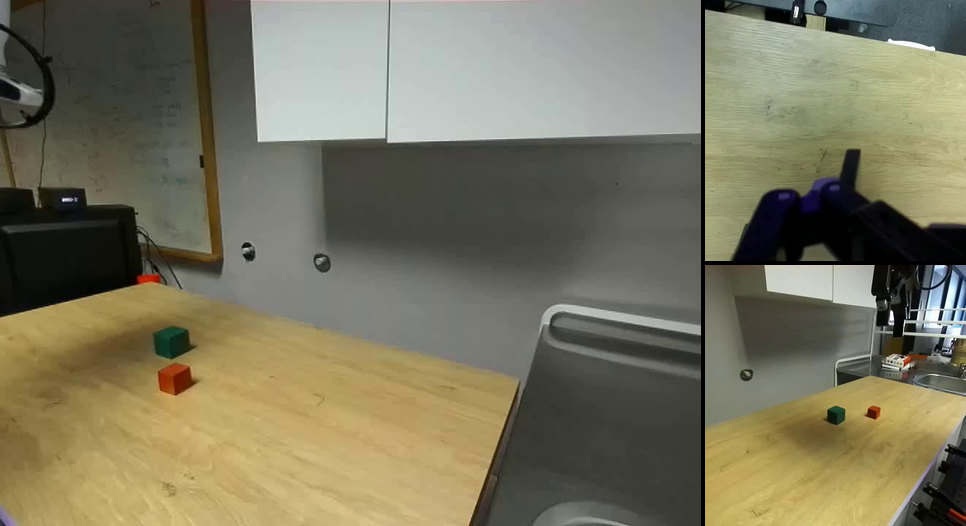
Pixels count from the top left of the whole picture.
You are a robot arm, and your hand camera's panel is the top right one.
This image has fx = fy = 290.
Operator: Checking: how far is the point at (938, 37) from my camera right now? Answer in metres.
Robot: 1.347 m.
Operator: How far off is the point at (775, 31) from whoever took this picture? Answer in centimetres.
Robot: 45.2 cm.
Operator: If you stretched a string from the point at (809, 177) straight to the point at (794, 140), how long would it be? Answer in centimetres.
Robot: 6.9 cm.
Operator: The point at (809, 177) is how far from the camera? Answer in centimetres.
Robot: 50.5 cm.
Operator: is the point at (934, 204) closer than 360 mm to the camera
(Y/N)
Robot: N.
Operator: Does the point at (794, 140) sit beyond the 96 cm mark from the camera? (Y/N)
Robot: N.
